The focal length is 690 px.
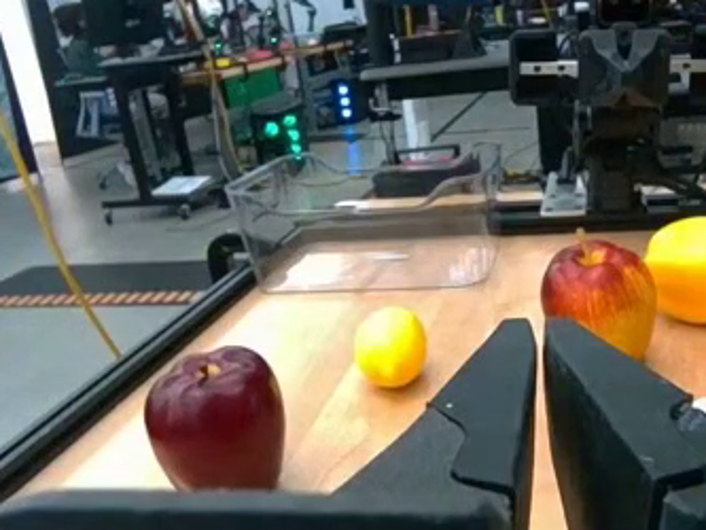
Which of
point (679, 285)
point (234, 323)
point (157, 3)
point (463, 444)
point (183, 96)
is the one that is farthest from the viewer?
point (183, 96)

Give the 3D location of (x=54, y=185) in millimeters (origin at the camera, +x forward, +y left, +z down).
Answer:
(5732, 2257, -619)

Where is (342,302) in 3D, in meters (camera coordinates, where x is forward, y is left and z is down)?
(0.644, 0.007, 0.034)

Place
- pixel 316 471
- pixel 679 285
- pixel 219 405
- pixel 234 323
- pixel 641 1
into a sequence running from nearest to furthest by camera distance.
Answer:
pixel 219 405, pixel 316 471, pixel 679 285, pixel 641 1, pixel 234 323

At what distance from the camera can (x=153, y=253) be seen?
154.84 inches

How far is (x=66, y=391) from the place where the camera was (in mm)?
2562

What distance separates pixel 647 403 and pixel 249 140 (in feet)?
17.247

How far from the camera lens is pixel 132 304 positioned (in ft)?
10.663

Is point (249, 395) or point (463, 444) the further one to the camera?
point (249, 395)

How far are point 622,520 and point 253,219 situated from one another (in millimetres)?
628

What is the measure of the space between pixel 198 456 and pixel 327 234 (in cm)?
32.6

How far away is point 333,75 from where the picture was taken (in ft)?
19.115

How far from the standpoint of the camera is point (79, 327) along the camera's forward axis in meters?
3.107

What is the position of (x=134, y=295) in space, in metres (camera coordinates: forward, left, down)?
(3.364, 0.975, 0.137)

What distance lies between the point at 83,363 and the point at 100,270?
1.136 metres

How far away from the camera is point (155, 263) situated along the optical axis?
376.8cm

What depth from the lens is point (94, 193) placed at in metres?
5.406

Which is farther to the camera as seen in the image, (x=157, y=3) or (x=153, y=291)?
(x=157, y=3)

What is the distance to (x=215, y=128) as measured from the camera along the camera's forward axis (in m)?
4.974

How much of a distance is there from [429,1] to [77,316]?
2.343m

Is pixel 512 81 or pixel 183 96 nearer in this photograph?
pixel 512 81

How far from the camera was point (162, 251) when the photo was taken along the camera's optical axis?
3.955 metres

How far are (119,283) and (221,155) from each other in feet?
5.900
